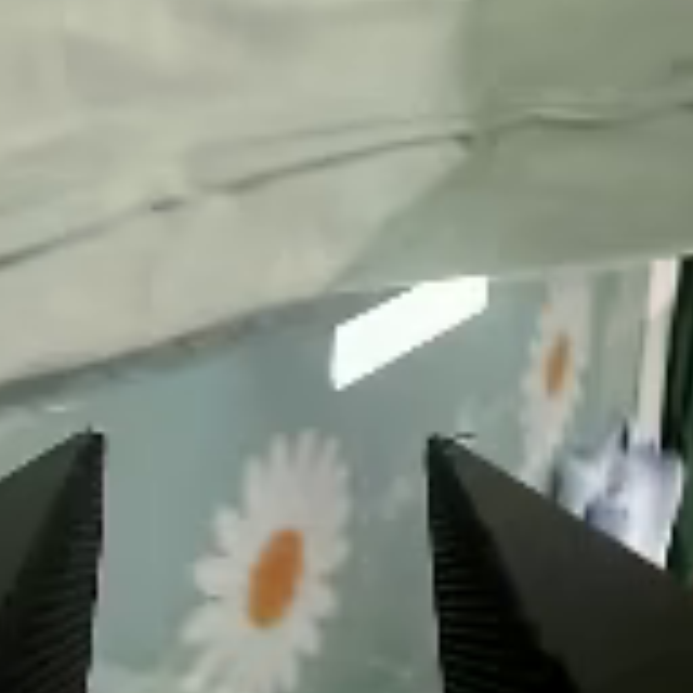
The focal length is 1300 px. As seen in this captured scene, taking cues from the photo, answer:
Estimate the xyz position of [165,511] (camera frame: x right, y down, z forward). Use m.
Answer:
(-0.058, 0.053, 0.415)

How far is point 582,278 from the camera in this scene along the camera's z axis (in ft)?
2.408

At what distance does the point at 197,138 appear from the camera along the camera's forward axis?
39.3 cm

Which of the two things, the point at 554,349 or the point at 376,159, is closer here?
the point at 376,159

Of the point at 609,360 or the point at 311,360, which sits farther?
the point at 609,360

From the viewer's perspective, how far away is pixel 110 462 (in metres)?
0.385

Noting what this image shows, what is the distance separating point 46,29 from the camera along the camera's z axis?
12.78 inches

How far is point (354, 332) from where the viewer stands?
19.93 inches

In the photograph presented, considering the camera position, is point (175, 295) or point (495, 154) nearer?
point (175, 295)

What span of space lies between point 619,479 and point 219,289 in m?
0.474

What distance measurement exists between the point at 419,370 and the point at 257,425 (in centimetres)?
12.6

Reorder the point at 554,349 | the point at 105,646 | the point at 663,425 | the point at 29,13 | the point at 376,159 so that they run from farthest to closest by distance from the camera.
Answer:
the point at 663,425 > the point at 554,349 > the point at 376,159 > the point at 105,646 > the point at 29,13

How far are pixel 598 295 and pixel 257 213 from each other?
378 millimetres

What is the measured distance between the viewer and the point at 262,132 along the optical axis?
42.4cm

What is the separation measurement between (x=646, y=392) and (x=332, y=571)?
1.396ft

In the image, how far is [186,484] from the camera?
423 millimetres

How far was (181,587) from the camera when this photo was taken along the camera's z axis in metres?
0.431

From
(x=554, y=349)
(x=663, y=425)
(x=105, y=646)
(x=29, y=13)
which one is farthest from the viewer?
(x=663, y=425)

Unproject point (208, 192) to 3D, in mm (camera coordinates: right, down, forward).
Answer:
(-43, -48, 404)

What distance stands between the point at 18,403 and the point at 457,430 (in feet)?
0.992

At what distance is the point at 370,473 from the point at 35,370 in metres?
0.217

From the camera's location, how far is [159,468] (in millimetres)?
409

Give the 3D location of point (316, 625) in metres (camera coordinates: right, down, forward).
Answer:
(-0.012, 0.111, 0.522)
